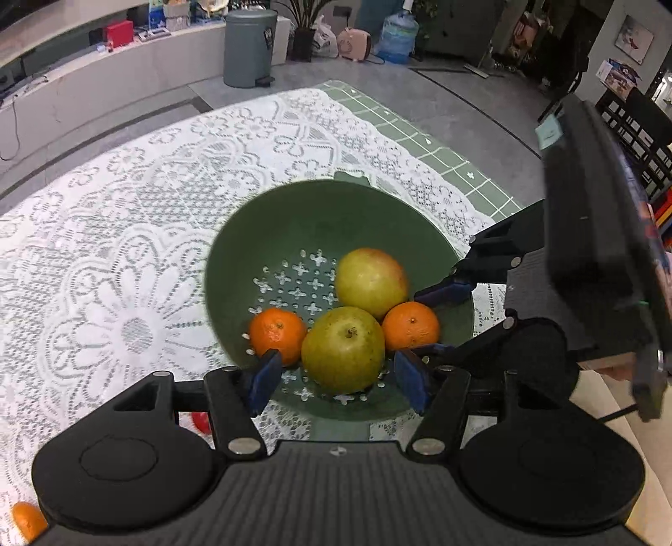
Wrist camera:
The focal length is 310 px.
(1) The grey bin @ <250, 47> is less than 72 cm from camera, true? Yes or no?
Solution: no
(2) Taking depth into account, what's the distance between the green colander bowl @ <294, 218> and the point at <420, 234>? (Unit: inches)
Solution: 4.5 in
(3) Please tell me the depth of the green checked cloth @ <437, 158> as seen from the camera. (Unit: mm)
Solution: 478 mm
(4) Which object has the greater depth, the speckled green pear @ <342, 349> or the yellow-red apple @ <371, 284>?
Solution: the yellow-red apple
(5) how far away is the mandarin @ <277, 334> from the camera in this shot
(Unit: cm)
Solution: 22.8 cm
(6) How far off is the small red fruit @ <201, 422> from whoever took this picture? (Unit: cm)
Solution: 19.6 cm
